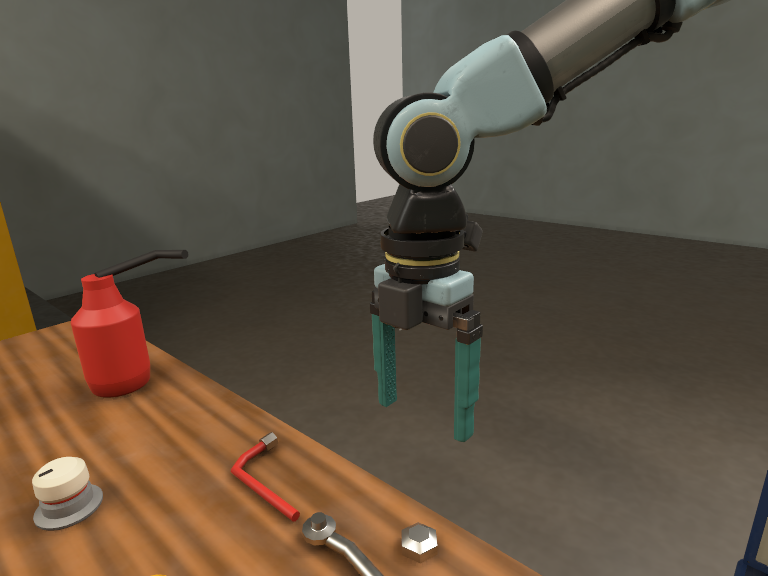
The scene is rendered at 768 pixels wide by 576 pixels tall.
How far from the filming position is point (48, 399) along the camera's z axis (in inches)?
32.28

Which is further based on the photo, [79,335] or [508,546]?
[508,546]

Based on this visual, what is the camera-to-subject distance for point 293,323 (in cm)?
308.1

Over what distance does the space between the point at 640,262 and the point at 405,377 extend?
265.8 centimetres

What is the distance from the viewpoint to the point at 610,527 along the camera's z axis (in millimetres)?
1518

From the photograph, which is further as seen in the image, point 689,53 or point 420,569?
point 689,53

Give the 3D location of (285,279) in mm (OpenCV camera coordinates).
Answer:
(-771, -67, 3915)

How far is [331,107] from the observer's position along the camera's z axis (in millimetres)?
5227

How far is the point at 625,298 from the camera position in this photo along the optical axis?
130.55 inches

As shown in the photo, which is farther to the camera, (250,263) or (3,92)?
(250,263)

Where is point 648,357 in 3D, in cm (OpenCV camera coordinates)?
(134.0, 35.2, 253.2)

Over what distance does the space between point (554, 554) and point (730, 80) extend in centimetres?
444.7

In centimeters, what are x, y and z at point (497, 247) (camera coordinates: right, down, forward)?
(105.3, -37.6, 463.7)

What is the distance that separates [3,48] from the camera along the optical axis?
3157 mm

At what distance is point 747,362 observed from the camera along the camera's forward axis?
2.454 metres

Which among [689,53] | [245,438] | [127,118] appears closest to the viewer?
[245,438]

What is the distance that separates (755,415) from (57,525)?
94.69 inches

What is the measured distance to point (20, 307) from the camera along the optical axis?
2028 mm

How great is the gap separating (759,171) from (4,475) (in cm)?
527.2

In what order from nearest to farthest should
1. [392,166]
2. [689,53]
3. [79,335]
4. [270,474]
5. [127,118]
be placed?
[392,166] → [270,474] → [79,335] → [127,118] → [689,53]

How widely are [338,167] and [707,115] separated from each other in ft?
11.499

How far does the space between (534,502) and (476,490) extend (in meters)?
0.188

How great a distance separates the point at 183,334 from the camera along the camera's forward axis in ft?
9.752
